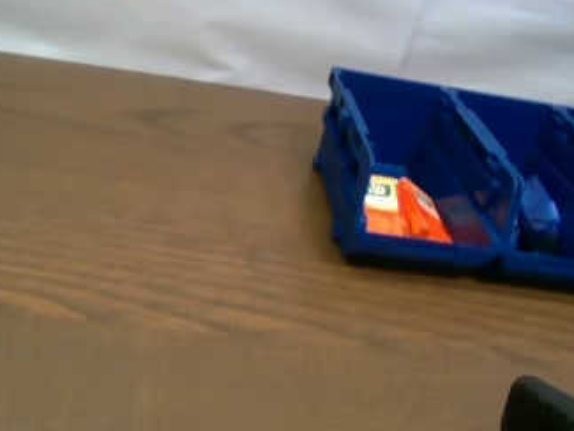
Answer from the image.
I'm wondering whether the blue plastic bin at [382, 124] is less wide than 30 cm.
yes
